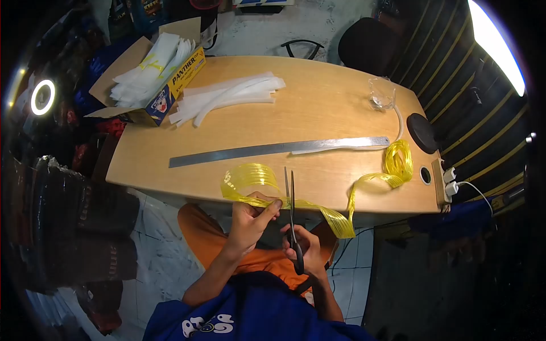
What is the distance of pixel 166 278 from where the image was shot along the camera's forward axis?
914mm

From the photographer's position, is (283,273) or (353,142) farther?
(283,273)

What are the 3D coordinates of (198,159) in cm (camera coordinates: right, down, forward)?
(-18.6, -4.9, 42.2)

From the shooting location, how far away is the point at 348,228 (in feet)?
0.968

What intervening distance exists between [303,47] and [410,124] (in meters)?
1.075

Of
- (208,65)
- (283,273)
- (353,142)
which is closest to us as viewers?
(353,142)

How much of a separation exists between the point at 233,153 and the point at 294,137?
161 mm

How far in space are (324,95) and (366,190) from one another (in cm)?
32.1

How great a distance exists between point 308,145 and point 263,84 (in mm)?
235

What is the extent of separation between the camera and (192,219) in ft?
2.065

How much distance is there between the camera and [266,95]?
47.8 cm

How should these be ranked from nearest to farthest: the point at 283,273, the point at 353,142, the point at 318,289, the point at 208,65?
the point at 318,289 < the point at 353,142 < the point at 283,273 < the point at 208,65

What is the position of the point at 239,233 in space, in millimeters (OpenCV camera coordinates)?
(-53, 91, 277)

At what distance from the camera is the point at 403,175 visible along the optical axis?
14.21 inches

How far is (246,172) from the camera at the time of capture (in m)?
0.244

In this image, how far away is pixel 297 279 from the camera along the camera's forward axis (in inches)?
19.00

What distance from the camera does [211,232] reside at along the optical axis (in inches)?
23.98

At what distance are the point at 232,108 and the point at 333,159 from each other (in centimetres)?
31.3

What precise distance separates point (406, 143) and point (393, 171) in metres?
0.099

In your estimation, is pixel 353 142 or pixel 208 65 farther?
pixel 208 65

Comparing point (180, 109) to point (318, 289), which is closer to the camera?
point (318, 289)

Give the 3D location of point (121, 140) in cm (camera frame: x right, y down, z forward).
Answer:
(-51.9, -13.2, 43.3)

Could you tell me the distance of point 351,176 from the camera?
0.407 m
